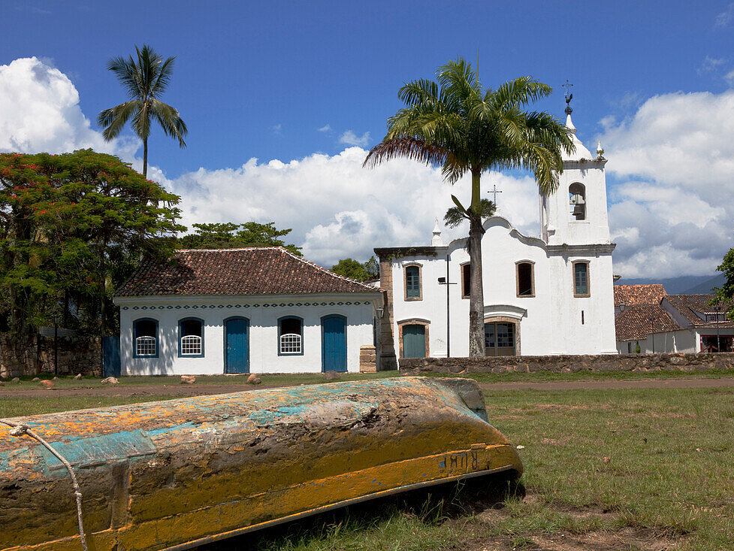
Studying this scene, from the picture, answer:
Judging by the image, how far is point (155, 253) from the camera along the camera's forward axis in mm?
25793

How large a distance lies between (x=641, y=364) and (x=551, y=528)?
16065mm

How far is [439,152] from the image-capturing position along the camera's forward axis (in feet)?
63.0

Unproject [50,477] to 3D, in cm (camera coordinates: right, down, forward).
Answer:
(-135, 86, 270)

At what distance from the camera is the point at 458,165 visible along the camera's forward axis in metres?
19.4

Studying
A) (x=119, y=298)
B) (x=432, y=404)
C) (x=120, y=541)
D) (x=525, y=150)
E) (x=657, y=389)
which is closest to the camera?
(x=120, y=541)

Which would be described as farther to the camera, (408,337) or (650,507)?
(408,337)

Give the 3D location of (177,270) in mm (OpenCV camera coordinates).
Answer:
(-7687, -214, 25750)

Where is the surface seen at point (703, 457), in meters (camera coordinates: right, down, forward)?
(2.97, 1.61, 5.62)

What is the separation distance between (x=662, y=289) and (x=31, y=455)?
53.1 metres

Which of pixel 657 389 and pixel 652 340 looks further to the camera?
pixel 652 340

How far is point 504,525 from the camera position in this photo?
3839 millimetres

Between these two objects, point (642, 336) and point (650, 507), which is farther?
point (642, 336)

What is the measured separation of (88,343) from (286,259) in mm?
8447

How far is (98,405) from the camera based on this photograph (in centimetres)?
1170

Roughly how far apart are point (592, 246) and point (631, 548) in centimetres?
2810

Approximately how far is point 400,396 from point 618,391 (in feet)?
34.0

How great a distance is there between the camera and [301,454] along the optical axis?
3.37m

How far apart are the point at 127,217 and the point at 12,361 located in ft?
20.9

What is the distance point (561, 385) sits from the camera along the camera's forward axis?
614 inches

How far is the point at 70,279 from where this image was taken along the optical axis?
2197 centimetres

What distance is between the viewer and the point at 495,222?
30901mm

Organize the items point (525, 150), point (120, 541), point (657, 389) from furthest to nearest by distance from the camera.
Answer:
point (525, 150), point (657, 389), point (120, 541)
